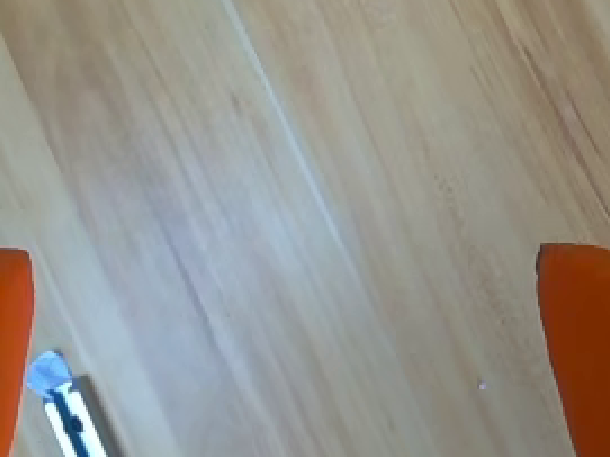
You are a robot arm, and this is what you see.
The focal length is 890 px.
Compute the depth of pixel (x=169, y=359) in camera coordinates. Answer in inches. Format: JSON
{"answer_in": 13.6}

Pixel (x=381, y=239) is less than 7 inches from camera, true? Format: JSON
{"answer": false}

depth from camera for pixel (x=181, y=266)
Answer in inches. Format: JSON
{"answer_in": 13.7}

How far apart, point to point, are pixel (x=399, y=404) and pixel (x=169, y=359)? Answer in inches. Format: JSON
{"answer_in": 3.6}

